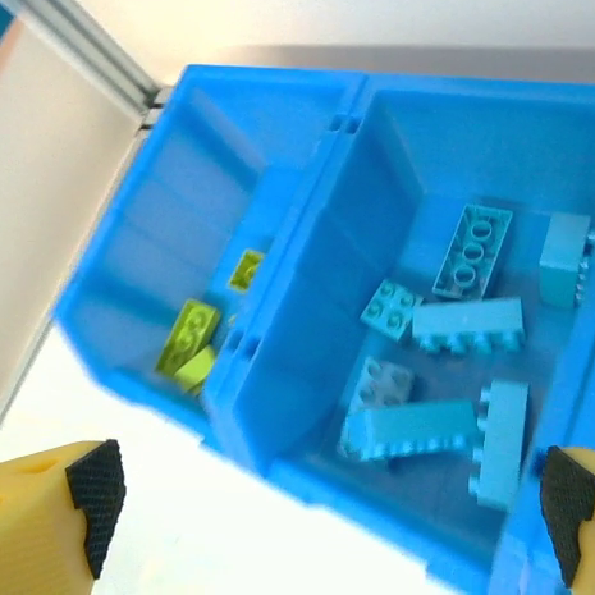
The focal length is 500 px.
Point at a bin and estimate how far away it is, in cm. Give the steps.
Pixel: (341, 173)
Edges: (292, 494), (528, 82)
Span in pixels = √((528 − 292)² + (494 − 82)²) = 475 px
True span ≈ 24.7 cm
Distance = focal length × true span ÷ span in pixels = 500 × 24.7 ÷ 475 = 26.0 cm
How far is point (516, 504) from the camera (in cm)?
18.3
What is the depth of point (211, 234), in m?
0.41
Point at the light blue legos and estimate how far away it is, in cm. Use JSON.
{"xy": [468, 320], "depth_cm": 29.2}
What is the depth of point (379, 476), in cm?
30.9
